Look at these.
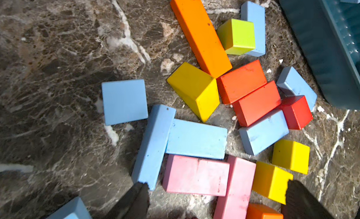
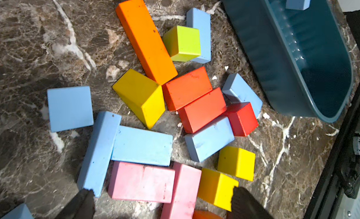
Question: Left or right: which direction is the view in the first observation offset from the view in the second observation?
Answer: Left.

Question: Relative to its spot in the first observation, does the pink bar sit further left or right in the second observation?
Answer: Left.

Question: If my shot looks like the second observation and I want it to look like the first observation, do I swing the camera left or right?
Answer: Left.

